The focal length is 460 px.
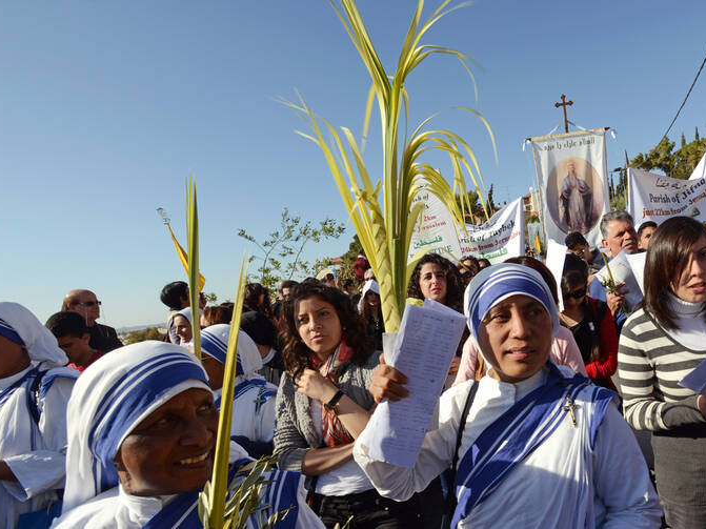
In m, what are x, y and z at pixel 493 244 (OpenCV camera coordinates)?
(2.50, -0.35, 8.11)

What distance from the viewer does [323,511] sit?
2.39m

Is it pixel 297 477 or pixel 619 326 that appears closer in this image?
pixel 297 477

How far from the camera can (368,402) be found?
8.12 ft

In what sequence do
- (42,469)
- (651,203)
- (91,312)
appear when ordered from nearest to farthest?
(42,469) < (91,312) < (651,203)

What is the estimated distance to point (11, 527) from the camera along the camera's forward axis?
85.3 inches

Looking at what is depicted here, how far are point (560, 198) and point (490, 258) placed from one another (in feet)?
8.23

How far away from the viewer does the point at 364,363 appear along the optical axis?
8.67 feet

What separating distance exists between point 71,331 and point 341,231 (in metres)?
8.53

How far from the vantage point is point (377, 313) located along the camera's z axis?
17.7 feet

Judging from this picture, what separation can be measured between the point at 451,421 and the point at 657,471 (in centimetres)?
125

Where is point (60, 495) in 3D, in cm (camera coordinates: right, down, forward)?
(-146, 115, 228)

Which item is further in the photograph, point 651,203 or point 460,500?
point 651,203

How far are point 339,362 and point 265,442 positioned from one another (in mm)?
677

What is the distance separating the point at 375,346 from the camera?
2797 mm

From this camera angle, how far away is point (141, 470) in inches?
51.4

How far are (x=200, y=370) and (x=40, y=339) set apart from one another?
5.59 ft

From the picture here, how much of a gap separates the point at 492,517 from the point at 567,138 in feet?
31.4

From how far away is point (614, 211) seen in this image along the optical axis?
5.27m

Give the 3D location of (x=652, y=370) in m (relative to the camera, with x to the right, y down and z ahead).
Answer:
(1.50, 0.53, 2.28)

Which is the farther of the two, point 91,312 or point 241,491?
point 91,312

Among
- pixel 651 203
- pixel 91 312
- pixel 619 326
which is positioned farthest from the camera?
pixel 651 203

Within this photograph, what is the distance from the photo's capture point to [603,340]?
132 inches
